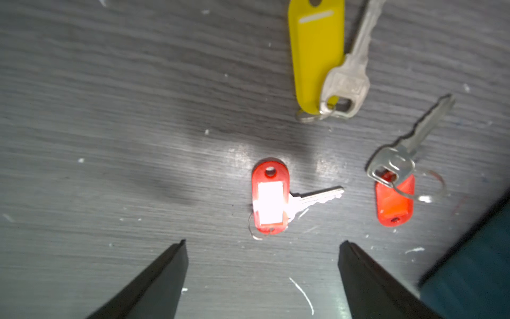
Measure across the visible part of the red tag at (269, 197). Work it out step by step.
Actual span ≈ 2.2 cm
Opposite edges: (252, 197), (288, 197)
Span in pixels = 288 − 252 = 36 px
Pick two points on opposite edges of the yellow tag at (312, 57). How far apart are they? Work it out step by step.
Actual span ≈ 2.2 cm
Opposite edges: (292, 57), (343, 57)
Span in pixels = 343 − 292 = 51 px
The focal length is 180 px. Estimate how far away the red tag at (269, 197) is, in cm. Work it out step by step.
Depth = focal length × actual span ÷ span in pixels = 180 × 2.2 ÷ 36 = 11.0 cm
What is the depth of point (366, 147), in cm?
10.1
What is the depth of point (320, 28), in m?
0.070
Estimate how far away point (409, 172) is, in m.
0.107
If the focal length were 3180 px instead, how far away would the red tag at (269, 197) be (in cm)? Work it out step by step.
Depth = focal length × actual span ÷ span in pixels = 3180 × 2.2 ÷ 36 = 194.3 cm
